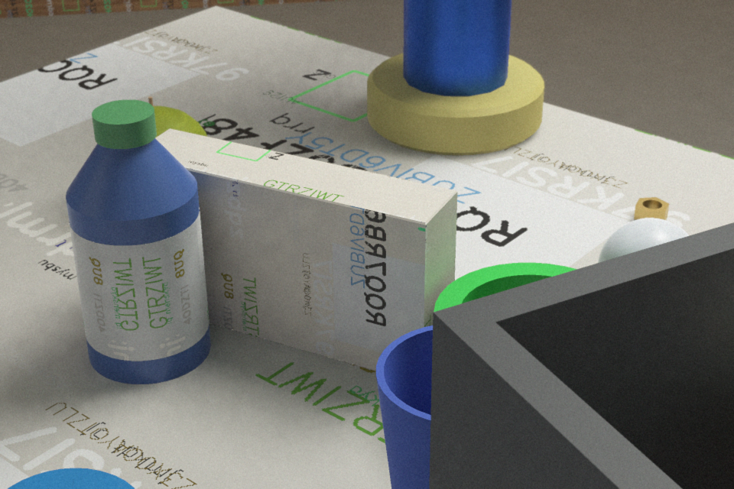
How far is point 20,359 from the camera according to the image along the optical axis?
663 millimetres

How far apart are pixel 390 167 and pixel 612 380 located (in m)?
0.459

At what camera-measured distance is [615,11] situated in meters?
3.260

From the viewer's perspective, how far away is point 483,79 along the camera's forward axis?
87.9cm

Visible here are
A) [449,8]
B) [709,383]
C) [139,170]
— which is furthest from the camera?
[449,8]

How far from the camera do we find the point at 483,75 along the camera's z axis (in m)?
0.877

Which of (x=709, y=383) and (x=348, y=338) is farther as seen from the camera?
(x=348, y=338)

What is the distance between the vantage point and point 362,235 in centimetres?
61.4

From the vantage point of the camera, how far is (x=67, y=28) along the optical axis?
3.177 m

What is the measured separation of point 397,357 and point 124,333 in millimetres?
185

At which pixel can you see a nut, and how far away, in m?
(651, 208), 0.784 m

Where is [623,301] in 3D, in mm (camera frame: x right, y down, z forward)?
(83, 19, 402)

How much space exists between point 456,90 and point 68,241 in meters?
0.291

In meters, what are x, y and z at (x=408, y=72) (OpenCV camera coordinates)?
(0.030, -0.124, 0.895)

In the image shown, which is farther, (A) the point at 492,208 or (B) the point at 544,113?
(B) the point at 544,113

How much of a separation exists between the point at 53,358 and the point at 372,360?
172 mm

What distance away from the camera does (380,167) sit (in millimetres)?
861

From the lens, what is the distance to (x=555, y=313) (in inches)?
15.35
